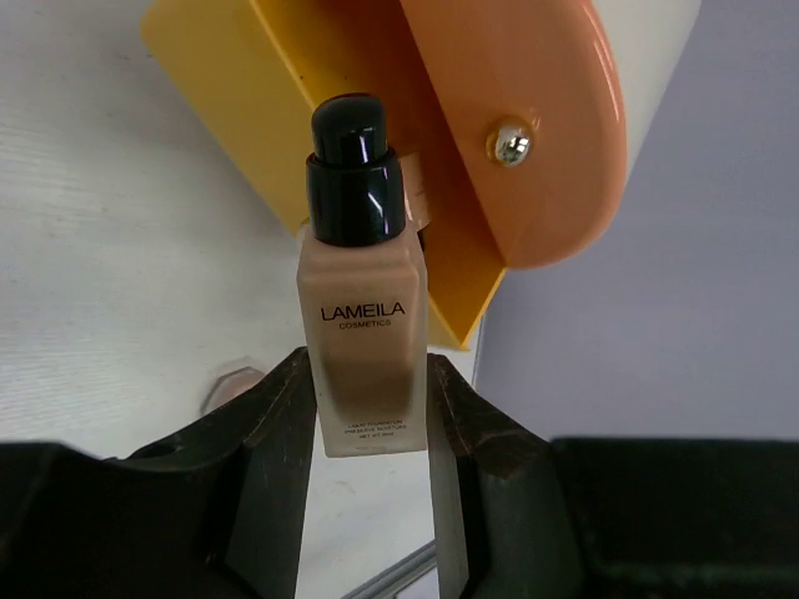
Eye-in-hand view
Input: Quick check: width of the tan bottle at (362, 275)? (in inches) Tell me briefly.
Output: Approximately 1.2 inches.
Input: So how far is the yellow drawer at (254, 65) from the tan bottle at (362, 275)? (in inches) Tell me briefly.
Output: About 4.6 inches apart.
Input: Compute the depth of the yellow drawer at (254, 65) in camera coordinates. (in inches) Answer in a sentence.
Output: Its depth is about 7.1 inches.
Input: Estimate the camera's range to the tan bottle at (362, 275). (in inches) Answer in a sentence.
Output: It's about 4.5 inches away.
